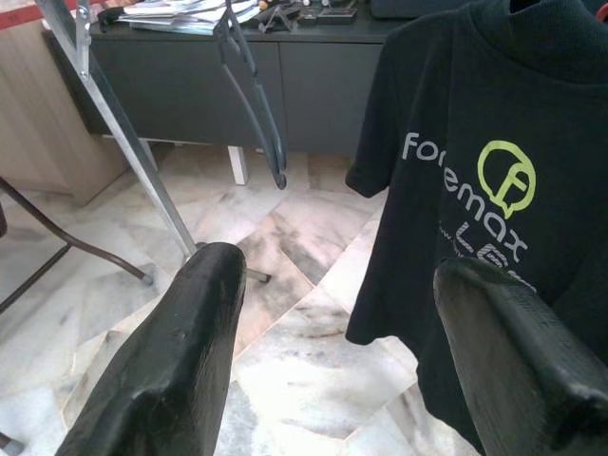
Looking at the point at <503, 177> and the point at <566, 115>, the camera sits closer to the point at <566, 115>.
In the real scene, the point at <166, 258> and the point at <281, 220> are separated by 37.6 cm, point to point.
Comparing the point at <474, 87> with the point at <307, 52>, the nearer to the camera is the point at <474, 87>.
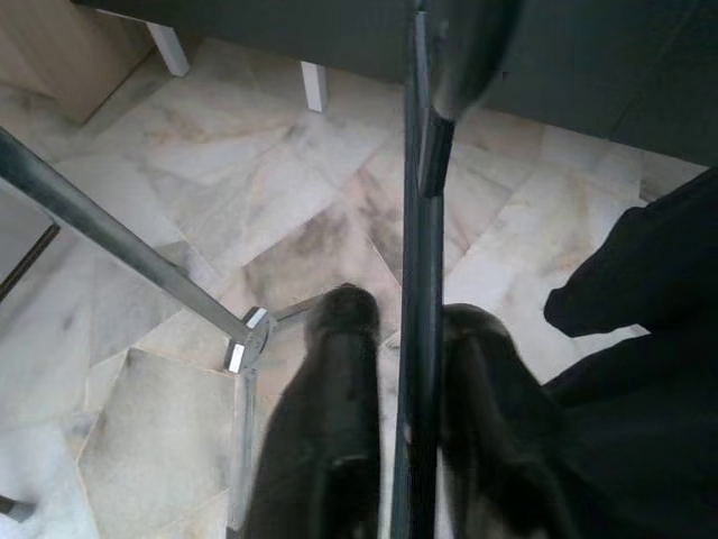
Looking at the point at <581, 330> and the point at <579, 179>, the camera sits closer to the point at <581, 330>.
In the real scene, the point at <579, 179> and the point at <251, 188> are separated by 71.7 cm, point to point.
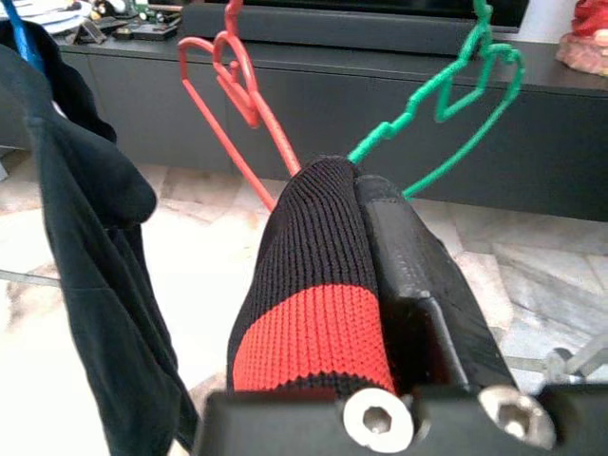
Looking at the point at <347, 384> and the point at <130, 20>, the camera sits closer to the point at <347, 384>.
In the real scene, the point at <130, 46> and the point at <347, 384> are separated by 113.0 cm, point to point.
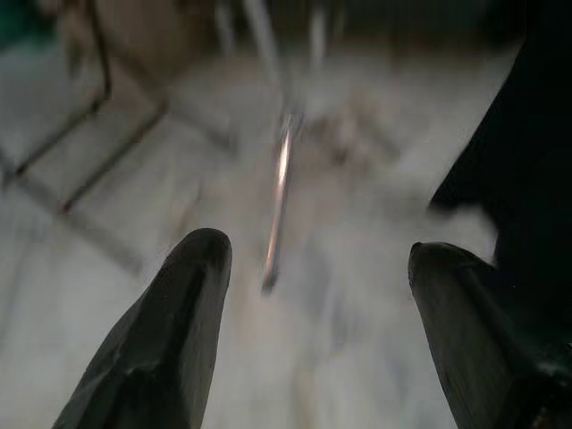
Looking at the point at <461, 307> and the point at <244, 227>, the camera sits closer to the point at <461, 307>.
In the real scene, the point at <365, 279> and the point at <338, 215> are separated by 16.5 cm, point to point.
